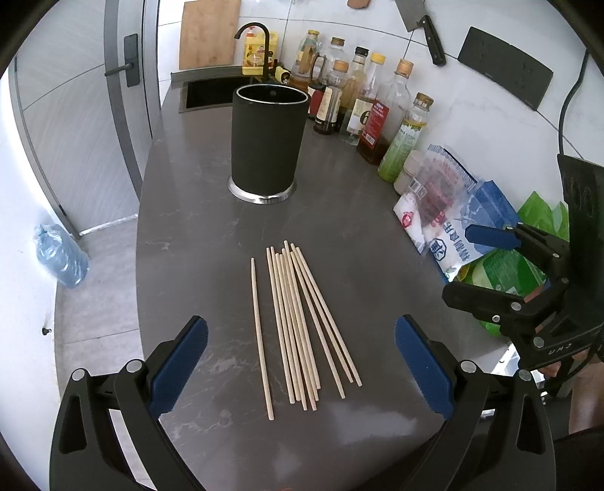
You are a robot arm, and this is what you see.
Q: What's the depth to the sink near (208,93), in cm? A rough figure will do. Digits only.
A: 81
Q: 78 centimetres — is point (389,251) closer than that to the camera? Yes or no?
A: yes
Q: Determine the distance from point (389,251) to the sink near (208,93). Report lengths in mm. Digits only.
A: 1032
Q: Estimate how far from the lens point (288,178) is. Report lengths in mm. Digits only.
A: 357
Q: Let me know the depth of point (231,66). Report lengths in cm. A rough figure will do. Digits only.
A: 80
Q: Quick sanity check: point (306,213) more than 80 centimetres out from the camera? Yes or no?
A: no
